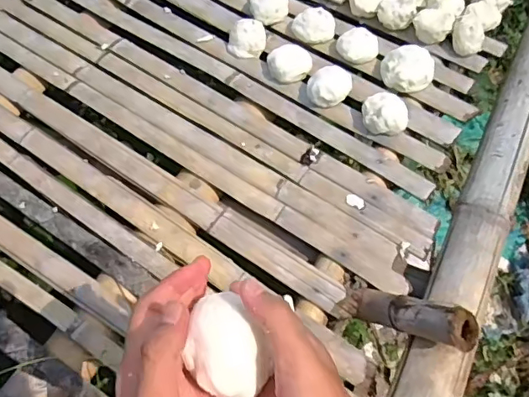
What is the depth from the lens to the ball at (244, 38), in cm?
98.1
